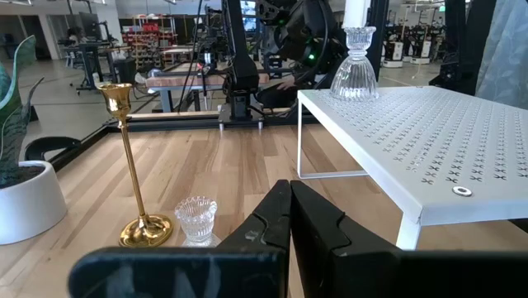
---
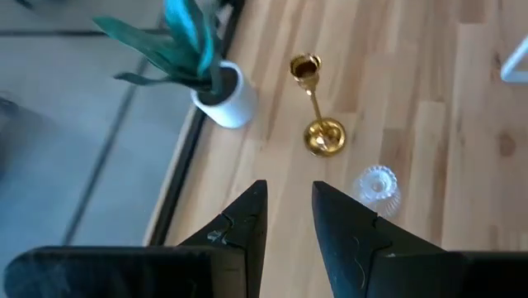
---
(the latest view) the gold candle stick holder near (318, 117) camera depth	36.3 cm
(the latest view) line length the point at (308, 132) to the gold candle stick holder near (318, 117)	8.4 cm
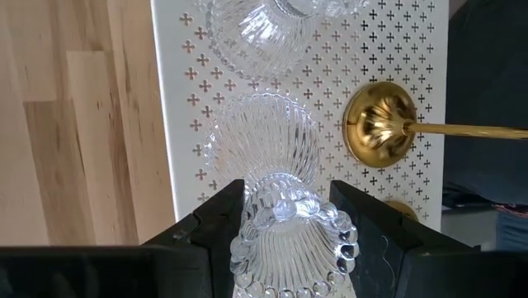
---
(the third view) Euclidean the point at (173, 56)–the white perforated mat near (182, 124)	4.2 cm
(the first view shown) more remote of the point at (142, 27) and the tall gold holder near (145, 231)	the point at (142, 27)
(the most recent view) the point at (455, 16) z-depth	50.6 cm
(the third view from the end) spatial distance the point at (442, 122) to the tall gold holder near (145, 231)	37.0 cm
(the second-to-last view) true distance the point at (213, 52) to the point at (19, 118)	290.2 cm
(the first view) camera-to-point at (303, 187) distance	9.8 cm
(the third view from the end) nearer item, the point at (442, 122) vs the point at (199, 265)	the point at (199, 265)
